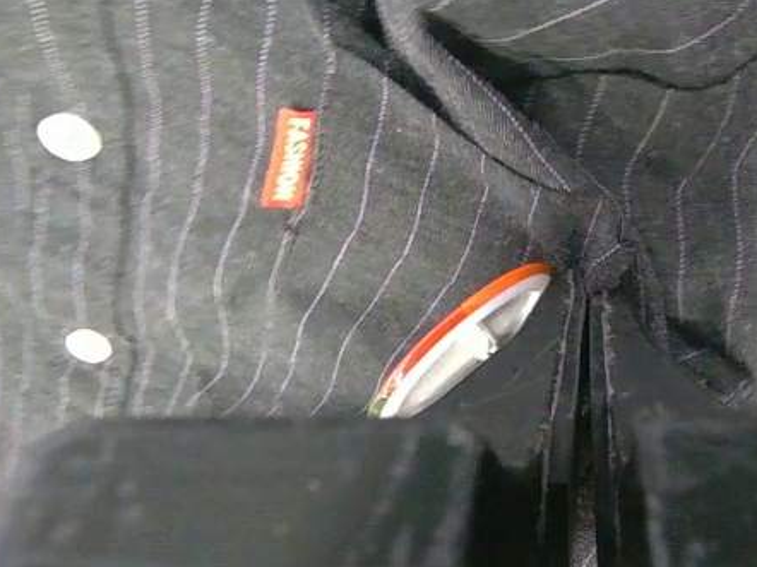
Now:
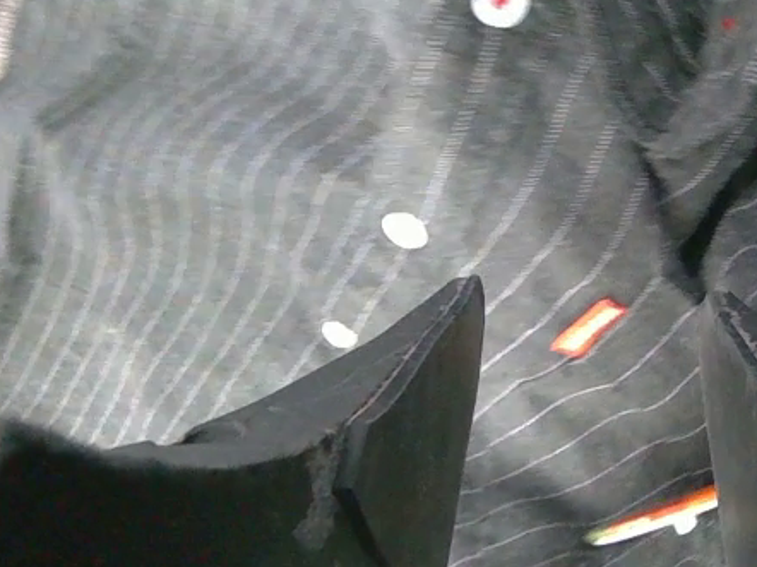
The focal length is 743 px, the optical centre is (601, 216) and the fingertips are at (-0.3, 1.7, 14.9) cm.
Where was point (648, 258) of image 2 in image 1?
[312, 30]
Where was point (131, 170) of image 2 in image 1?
out of view
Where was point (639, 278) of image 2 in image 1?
[313, 61]
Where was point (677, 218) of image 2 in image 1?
out of view
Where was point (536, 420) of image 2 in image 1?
[306, 323]
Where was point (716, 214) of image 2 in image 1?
out of view
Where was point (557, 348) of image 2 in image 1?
[272, 202]
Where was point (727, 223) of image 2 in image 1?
out of view
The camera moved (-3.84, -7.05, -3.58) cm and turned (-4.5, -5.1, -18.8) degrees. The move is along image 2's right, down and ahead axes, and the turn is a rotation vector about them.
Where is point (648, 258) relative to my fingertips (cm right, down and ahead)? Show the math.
Same point in image 1: (312, 30)
Lens distortion: small
With the camera's turn undone = (312, 30) rotated by (4.5, 5.1, 18.8) degrees = (462, -100)
Parallax in y = -100 - 258 = -358 px
Pixels from centre = -100 - 216 = -316 px
Depth = (focal length * move down - pixels from centre * move ahead) / parallax = (743 * (-7.05) - (-316) * (-3.58)) / (-358) = (-5238.15 - 1131.28) / (-358) = -6369.43 / (-358) = 17.8 cm
Right of the camera = (x - centre x) * depth / focal length = (648 - 601) * 17.8 / 743 = 1.1 cm
Down from the camera = (y - centre y) * depth / focal length = (258 - 216) * 17.8 / 743 = 1.0 cm
Offset = (right, down, depth) - fingertips = (1.1, 1.0, 17.8) - (-0.3, 1.7, 14.9) = (1.4, -0.7, 2.9) cm
Between the fingers? no
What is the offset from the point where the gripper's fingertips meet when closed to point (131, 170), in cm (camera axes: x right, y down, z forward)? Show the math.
Same point in image 1: out of view, so can't triangulate
Estimated depth ~ 29.4 cm
Right of the camera ~ -18.9 cm
Down from the camera ~ -1.9 cm
Offset = (right, down, depth) - fingertips = (-18.9, -1.9, 29.4) - (-0.3, 1.7, 14.9) = (-18.6, -3.6, 14.5) cm
Between the fingers? no
